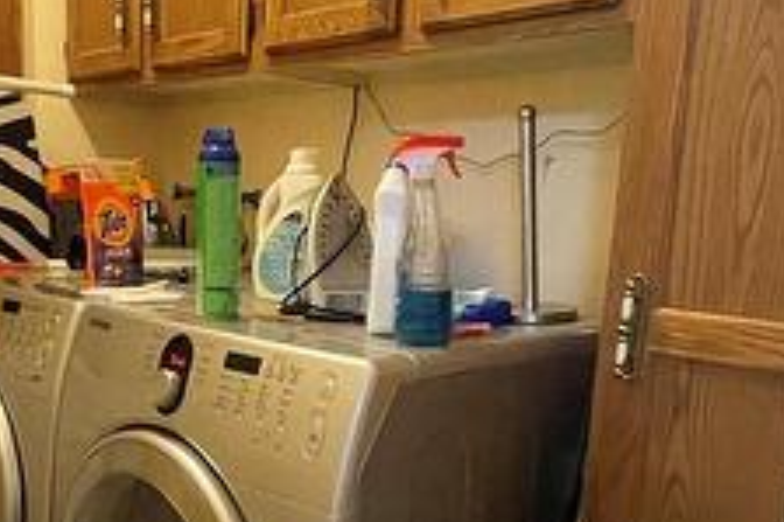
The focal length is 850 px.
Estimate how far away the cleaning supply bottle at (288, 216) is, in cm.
152.7
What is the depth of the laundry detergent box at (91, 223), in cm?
164.6
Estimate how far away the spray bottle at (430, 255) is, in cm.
116.0
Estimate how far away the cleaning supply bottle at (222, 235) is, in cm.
136.3
